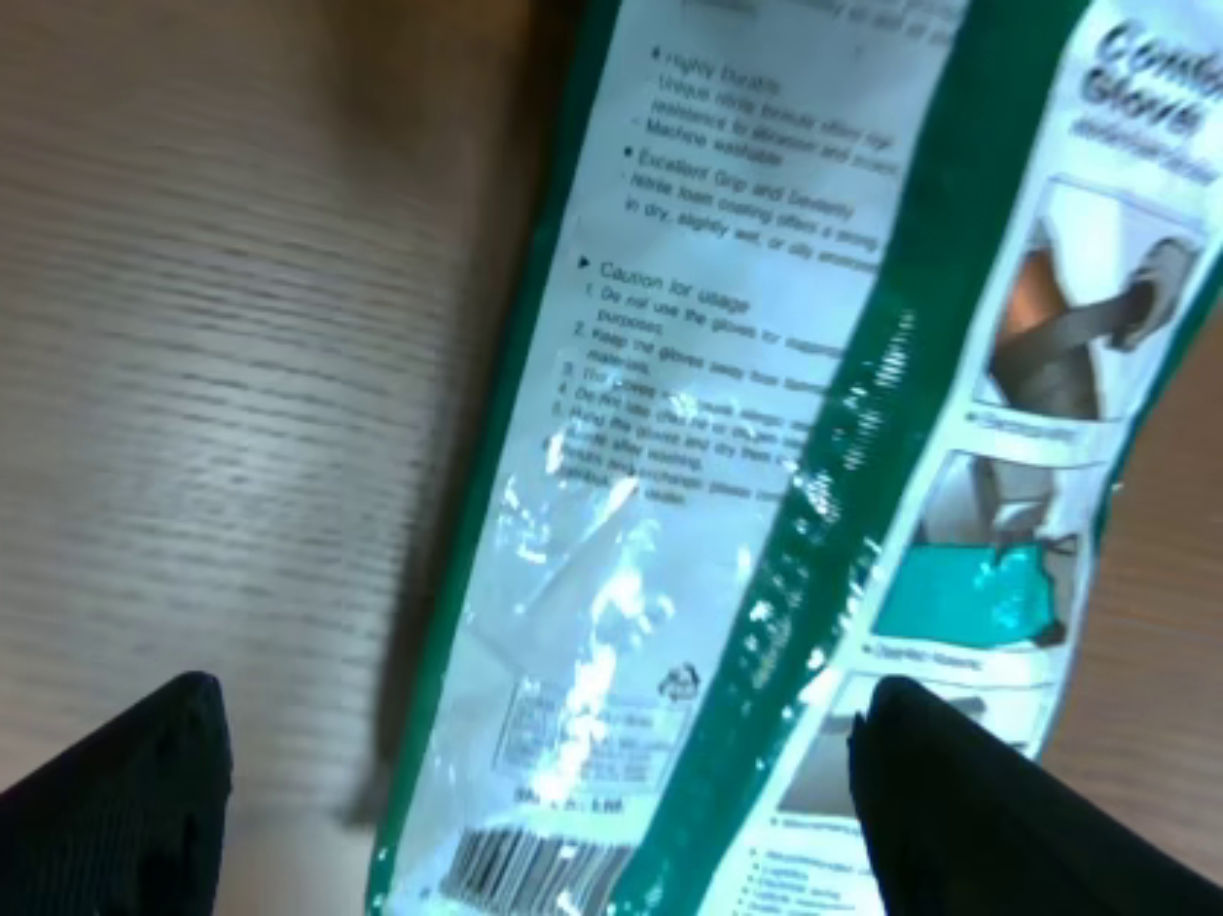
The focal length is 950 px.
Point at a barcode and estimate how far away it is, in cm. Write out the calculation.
Pixel: (512, 859)
Edge pixels: (450, 872), (623, 872)
Size in the image = 623 - 450 = 173 px
Actual size: about 3.6 cm
Distance from the camera = focal length * actual size / size in the image = 950 * 3.6 / 173 = 19.8 cm
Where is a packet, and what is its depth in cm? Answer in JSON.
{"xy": [953, 83], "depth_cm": 14.5}
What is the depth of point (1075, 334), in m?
0.16
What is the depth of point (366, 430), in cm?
20.2
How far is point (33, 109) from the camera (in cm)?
17.3
